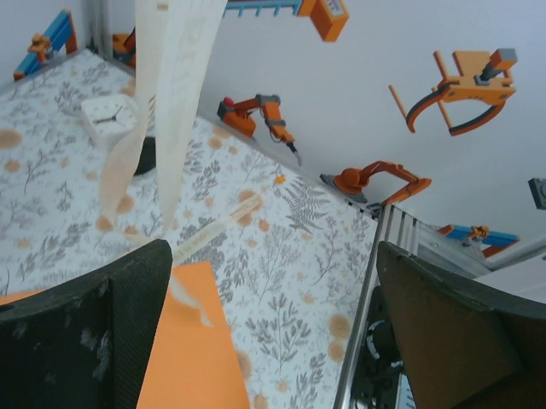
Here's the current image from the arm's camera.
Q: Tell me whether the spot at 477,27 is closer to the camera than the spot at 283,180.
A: yes
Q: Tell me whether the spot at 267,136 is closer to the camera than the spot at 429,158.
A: no
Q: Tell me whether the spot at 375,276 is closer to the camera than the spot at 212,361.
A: no
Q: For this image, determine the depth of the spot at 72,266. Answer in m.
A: approximately 0.454 m
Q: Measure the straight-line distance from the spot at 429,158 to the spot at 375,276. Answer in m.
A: approximately 0.247 m
